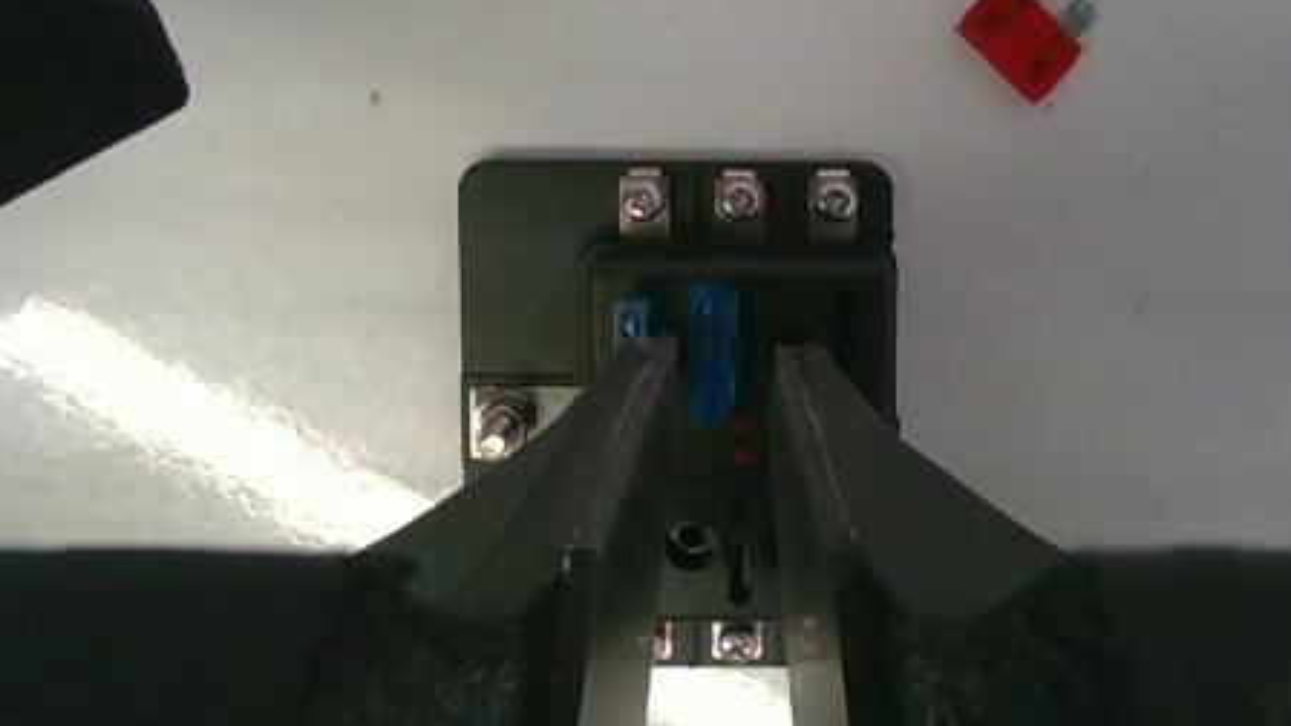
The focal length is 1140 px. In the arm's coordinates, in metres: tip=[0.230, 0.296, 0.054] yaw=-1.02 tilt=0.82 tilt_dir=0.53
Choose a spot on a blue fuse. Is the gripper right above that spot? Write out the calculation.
Blue fuse: pixel (713, 344)
Where the gripper would land: (703, 343)
Offset right in the picture ≈ 0.001 m
Offset up in the picture ≈ 0.000 m
Picture right, in the arm's axes = (cos(yaw), sin(yaw)) = (cos(-1.02), sin(-1.02)) = (0.523, -0.852)
Picture up, in the arm's axes = (-sin(yaw), cos(yaw)) = (0.852, 0.523)
Move = offset right * picture right + offset up * picture up = 0.001 * (0.523, -0.852) + 0.000 * (0.852, 0.523) = (0.001, -0.001) m
New position = tip + move = (0.230, 0.296) + (0.001, -0.001) = (0.231, 0.295) m
Distance to move = sqrt(0.001^2 + (-0.001)^2) = 0.001 m
Lined up (within 0.02 m)? 0.001 < 0.02, so yes
